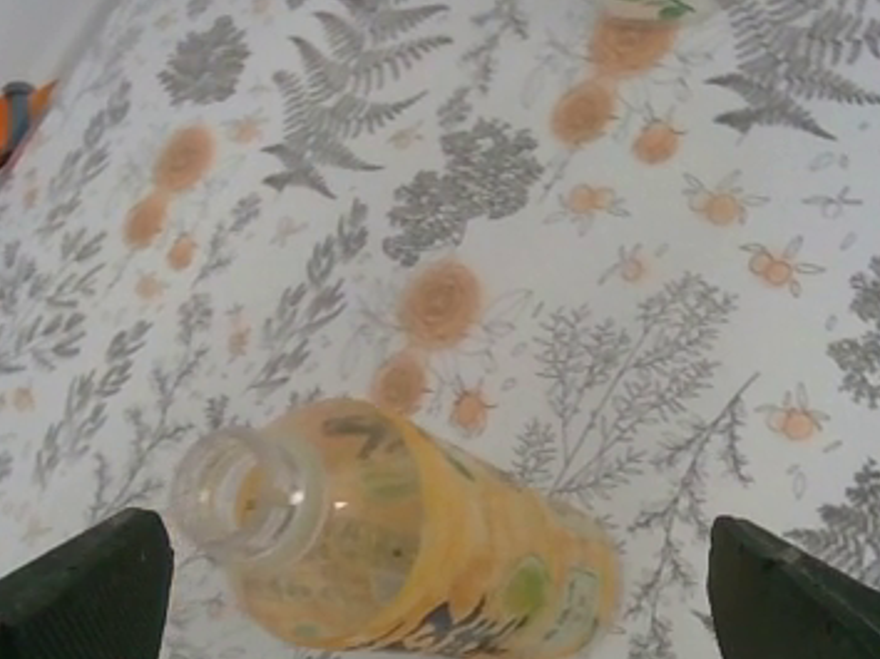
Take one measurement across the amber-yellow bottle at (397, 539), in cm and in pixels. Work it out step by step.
Actual size ≈ 5.7 cm
Endpoints: (391, 649), (404, 416)
Size in pixels = √((404 - 391)² + (649 - 416)²) = 233 px
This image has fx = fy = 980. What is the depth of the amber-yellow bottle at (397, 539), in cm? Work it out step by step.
Distance = focal length · actual size / size in pixels = 980 · 5.7 / 233 = 24.0 cm
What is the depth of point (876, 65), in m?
0.381
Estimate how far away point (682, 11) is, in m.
0.422
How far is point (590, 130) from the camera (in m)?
0.432
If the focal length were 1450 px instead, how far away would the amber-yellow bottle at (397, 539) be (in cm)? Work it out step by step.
Distance = focal length · actual size / size in pixels = 1450 · 5.7 / 233 = 35.5 cm
